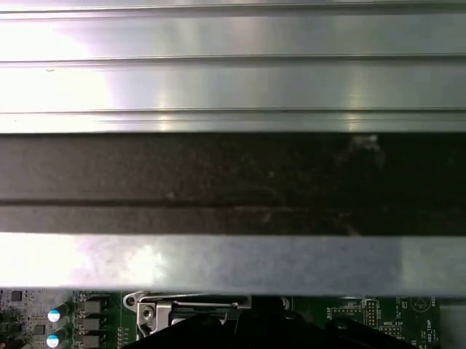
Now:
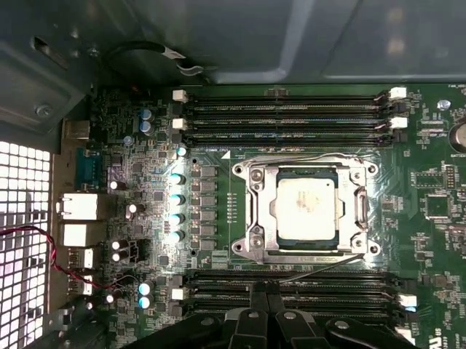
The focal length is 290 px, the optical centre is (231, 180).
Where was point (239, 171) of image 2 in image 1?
[132, 301]
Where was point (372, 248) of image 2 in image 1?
out of view
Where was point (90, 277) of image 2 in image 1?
out of view
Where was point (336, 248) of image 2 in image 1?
out of view
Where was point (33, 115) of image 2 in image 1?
out of view
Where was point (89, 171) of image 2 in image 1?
out of view
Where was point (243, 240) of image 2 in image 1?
out of view
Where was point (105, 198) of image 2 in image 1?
out of view
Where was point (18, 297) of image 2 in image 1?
out of view
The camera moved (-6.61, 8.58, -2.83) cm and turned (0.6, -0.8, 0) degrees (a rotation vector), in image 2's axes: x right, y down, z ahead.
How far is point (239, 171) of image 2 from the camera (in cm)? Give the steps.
Match in image 1: (132, 301)
Lens distortion: small
With the camera's turn undone = (132, 301) rotated by (-0.6, 0.8, 0) degrees = (136, 304)
Disparity in y = 304 - 171 = 133 px
Pixels from centre = 304 - 180 = 124 px
Depth = (focal length * move down - pixels from centre * move ahead) / disparity = (290 * 8.58 - 124 * (-2.83)) / 133 = (2488.2 - (-350.92)) / 133 = 2839.12 / 133 = 21.3 cm
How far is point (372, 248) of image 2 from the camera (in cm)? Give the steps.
Match in image 1: out of view, so can't triangulate
Depth by eye: about 20.0 cm
